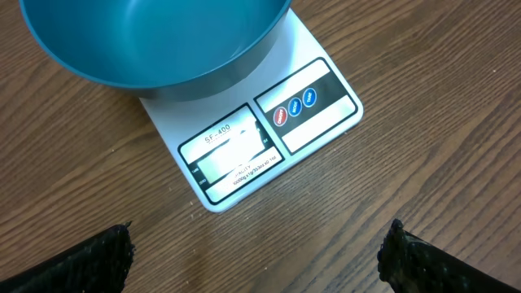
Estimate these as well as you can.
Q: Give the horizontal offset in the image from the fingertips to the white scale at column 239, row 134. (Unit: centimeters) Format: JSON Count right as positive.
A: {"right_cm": -1.7}
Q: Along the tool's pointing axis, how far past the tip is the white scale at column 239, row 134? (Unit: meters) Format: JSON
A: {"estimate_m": 0.124}
